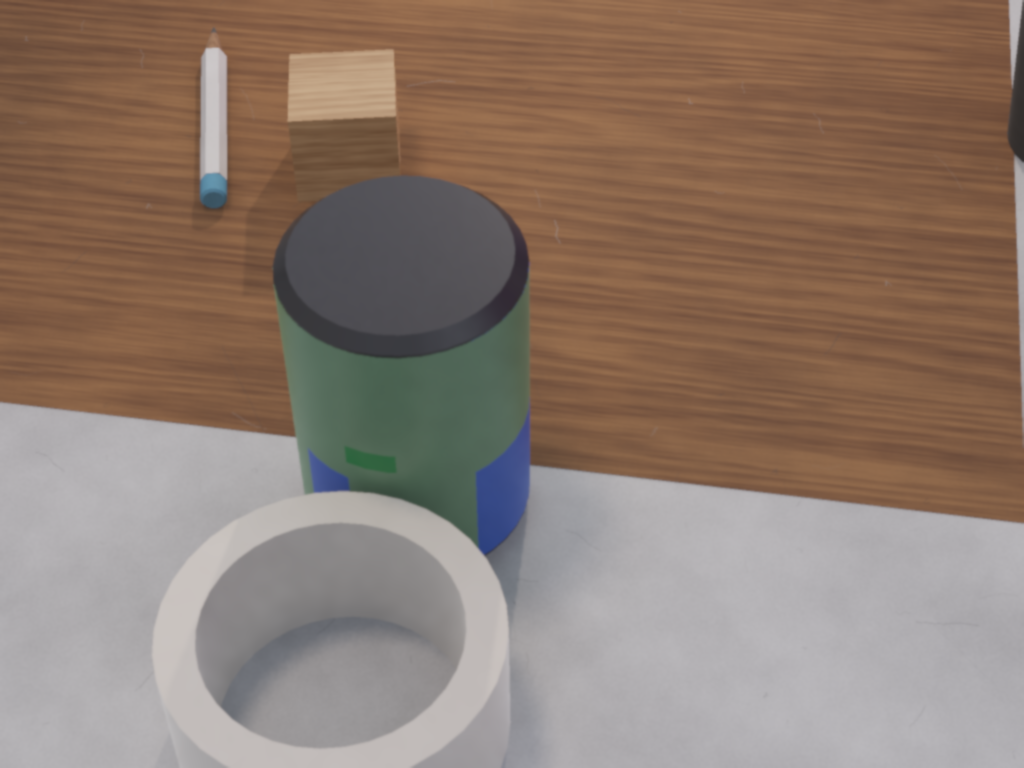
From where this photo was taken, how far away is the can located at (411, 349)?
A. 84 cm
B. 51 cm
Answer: B
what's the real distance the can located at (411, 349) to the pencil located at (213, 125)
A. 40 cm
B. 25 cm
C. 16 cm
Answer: B
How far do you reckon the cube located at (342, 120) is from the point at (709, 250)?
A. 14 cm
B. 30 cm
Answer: A
